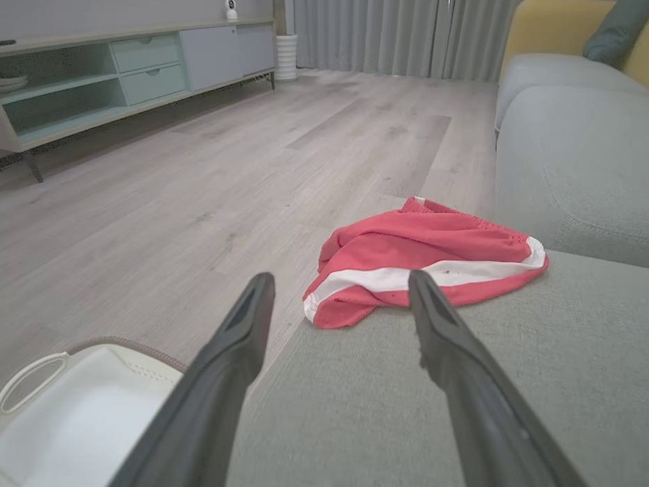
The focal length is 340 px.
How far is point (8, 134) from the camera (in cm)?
124.1
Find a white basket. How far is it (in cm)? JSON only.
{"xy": [75, 417], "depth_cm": 50.4}
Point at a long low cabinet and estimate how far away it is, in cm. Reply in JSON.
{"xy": [68, 77], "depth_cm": 152.1}
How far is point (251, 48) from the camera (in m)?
2.419
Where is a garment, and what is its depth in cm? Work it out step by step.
Position in the image: (421, 259)
Opposite edges: (317, 273), (527, 235)
Size in pixels = sqrt((527 - 317)**2 + (273 - 235)**2) = 213 px
Actual size ~ 22.9 cm
Distance = focal length * actual size / size in pixels = 340 * 22.9 / 213 = 36.6 cm
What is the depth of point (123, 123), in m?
2.034
